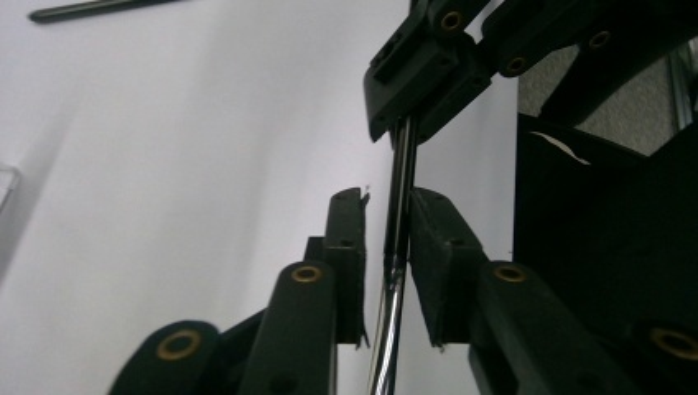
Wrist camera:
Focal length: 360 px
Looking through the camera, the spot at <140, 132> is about 221 mm away.
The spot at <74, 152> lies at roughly 214 mm from the camera.
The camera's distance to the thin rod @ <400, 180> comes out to 100 mm.
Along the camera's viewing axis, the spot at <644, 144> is 958 mm out.
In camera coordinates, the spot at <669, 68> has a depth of 1021 mm.
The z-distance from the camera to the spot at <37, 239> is 198 mm.
